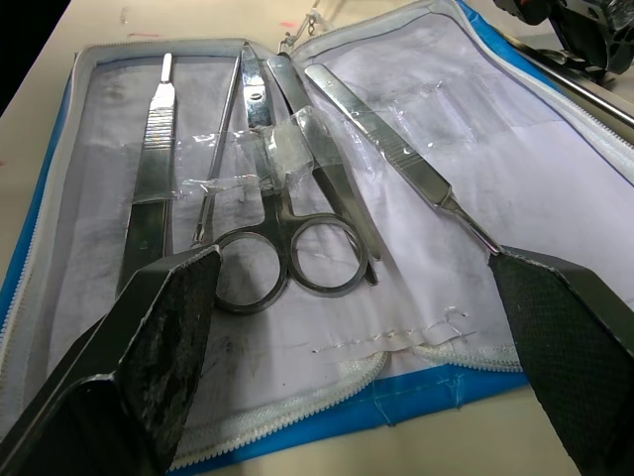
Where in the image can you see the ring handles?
(327, 260)

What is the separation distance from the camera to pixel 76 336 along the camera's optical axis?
0.083 metres

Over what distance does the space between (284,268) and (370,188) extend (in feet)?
0.117

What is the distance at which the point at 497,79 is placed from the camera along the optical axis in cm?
13.8

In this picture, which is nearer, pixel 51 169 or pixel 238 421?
pixel 238 421

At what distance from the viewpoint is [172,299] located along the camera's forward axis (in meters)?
0.068

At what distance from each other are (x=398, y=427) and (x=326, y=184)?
0.064 m

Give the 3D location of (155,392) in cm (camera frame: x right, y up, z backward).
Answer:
(-2.6, -2.5, -6.1)

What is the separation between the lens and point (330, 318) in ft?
0.286

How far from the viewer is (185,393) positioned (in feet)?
0.237

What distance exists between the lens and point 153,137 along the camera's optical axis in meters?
0.124

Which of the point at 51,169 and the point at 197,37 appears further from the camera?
the point at 197,37

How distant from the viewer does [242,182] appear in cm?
11.4

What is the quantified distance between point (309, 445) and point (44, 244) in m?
0.079

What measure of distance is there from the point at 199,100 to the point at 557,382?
13.4 cm

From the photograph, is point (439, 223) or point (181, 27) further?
point (181, 27)

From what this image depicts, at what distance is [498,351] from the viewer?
0.270 feet

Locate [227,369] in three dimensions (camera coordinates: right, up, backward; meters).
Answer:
(-0.018, -0.028, -0.079)
